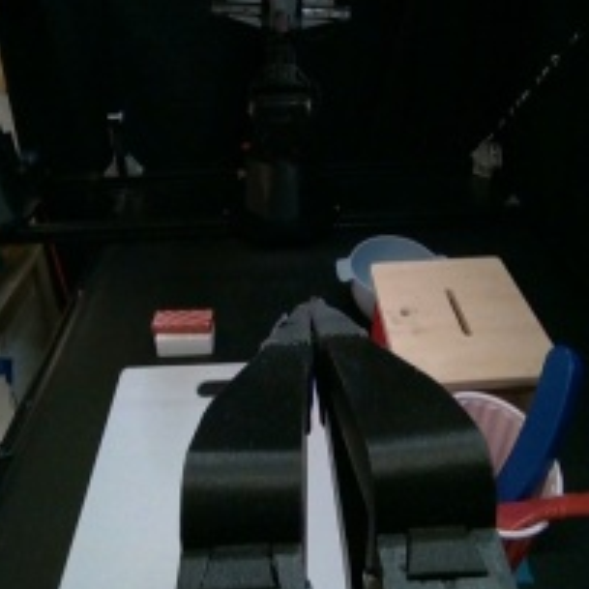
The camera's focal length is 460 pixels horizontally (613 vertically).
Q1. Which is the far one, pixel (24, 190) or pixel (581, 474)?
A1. pixel (24, 190)

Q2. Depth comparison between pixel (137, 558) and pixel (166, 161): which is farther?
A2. pixel (166, 161)

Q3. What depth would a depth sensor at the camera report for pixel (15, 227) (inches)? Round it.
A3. 29

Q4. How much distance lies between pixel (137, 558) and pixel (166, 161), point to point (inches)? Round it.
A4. 25

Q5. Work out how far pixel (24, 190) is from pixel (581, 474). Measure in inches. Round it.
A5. 34

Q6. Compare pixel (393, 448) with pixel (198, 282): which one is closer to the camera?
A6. pixel (393, 448)

